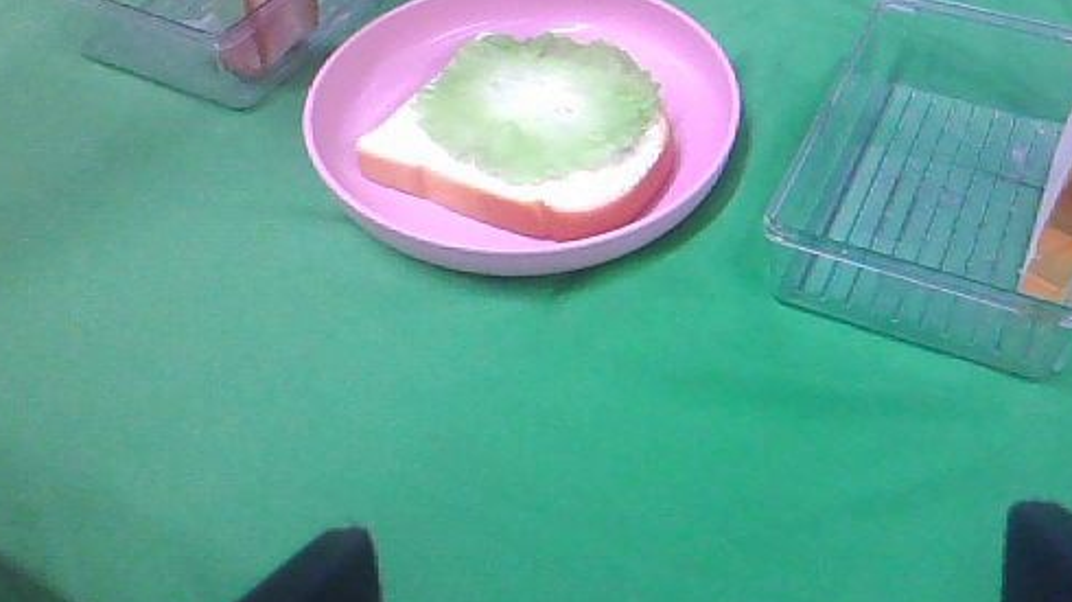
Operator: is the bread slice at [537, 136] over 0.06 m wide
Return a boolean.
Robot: True
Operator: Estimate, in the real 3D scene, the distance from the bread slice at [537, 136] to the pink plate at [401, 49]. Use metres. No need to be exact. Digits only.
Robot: 0.12
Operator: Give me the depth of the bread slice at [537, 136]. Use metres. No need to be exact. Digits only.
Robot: 0.50
